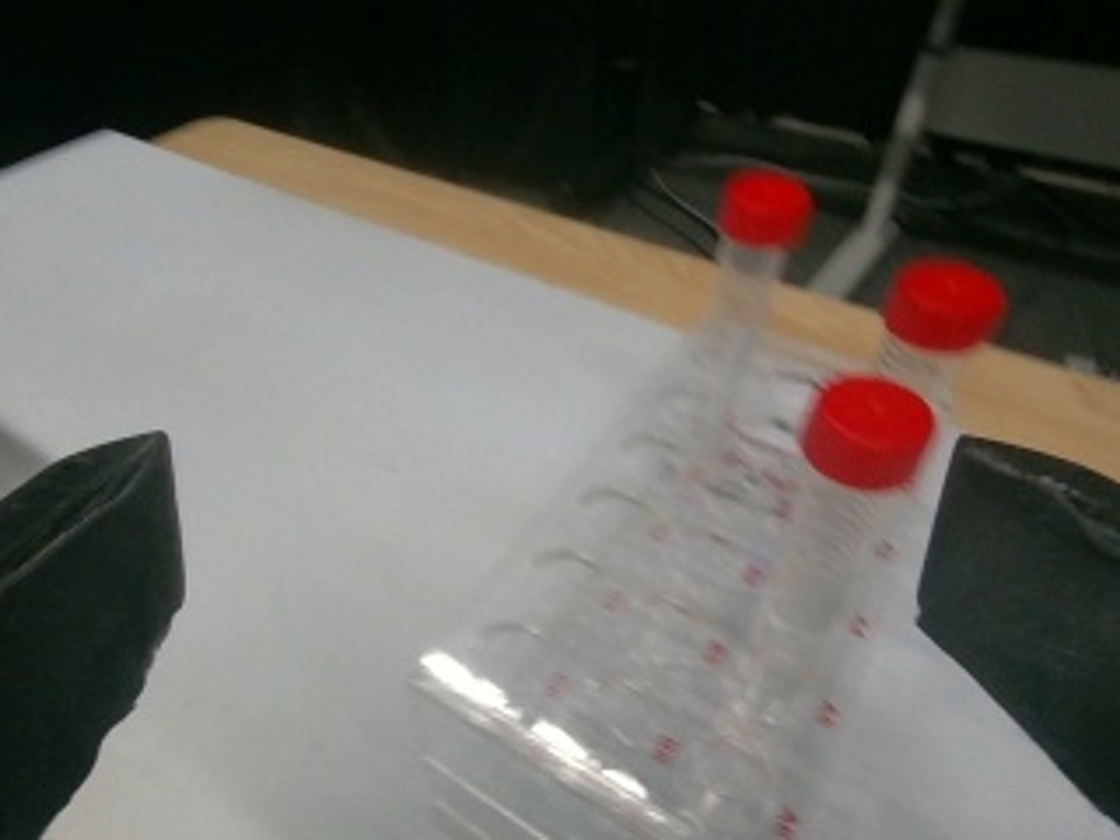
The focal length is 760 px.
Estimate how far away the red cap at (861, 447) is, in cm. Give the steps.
True size ≈ 2.1 cm
Edge pixels: (845, 485), (889, 382)
Apparent size = √((889 - 845)² + (485 - 382)²) = 112 px
Distance from the camera = focal length · true size / apparent size = 760 · 2.1 / 112 = 14.2 cm
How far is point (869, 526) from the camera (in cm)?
14.5
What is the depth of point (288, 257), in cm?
43.0
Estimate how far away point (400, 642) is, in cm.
24.7
